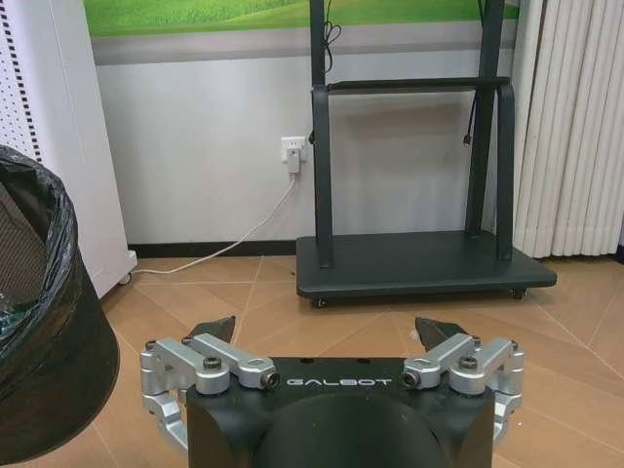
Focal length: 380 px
[INFO] the trash bin located at (44, 341) or point (256, 244) farther away: point (256, 244)
[INFO] point (332, 287) or point (619, 233) farther away: point (619, 233)
[INFO] point (170, 238) or point (326, 58) farther away: point (170, 238)
[INFO] distance camera to point (285, 345): 35.5 inches
[INFO] point (391, 278) observed depth: 40.7 inches
